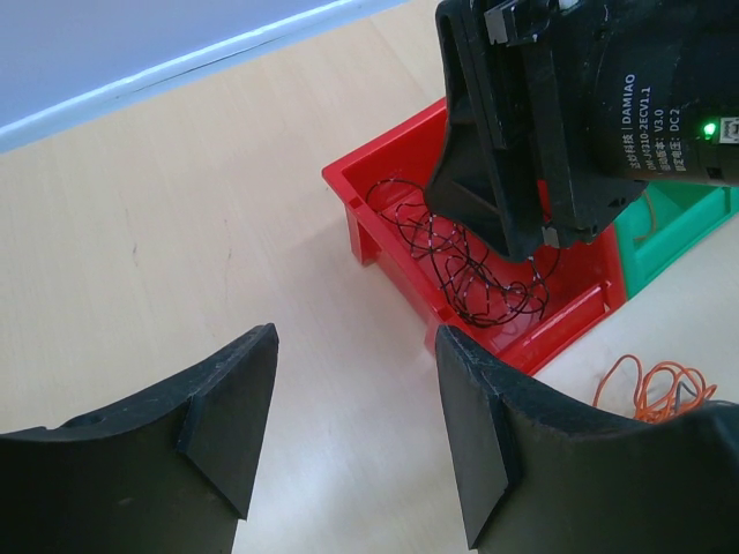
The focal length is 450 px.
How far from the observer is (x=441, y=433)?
298 millimetres

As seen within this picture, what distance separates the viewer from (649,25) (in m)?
0.124

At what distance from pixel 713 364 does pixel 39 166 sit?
1.848ft

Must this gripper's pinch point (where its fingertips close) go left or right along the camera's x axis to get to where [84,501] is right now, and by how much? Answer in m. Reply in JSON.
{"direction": "left", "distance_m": 0.030}

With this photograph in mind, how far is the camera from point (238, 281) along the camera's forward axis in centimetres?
34.8

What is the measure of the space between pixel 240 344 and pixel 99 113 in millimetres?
417

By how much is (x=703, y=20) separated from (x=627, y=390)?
25.1cm

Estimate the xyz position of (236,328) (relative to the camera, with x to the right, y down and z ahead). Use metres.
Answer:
(-0.101, 0.033, 0.333)

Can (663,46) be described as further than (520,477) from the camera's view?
Yes

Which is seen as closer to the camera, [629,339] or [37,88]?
[629,339]

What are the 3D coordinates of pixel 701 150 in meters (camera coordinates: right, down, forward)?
(0.088, -0.035, 0.119)

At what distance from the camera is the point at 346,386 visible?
313 millimetres

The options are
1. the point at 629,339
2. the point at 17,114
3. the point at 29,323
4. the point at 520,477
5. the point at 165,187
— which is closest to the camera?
the point at 520,477

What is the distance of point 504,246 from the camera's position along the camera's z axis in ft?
0.638

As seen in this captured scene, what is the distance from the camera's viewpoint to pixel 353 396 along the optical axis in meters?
0.310

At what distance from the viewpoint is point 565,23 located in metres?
0.124

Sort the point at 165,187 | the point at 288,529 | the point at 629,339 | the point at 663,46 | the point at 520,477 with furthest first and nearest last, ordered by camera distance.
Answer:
the point at 165,187 > the point at 629,339 > the point at 288,529 > the point at 663,46 > the point at 520,477

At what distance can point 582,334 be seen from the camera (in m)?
0.287

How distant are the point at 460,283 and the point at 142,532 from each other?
28.7 centimetres

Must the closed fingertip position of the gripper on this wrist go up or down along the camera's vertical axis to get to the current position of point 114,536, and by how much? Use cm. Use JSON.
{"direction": "down", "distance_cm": 1.8}

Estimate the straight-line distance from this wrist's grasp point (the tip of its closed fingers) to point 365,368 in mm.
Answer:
173

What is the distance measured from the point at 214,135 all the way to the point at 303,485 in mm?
304

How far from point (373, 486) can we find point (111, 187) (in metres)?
0.327

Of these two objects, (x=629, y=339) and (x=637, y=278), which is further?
(x=629, y=339)

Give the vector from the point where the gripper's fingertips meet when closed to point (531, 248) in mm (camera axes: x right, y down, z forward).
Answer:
(71, -30, 34)

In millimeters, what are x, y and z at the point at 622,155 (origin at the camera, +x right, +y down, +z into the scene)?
(77, -39, 137)

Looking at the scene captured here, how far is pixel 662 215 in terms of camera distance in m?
0.348
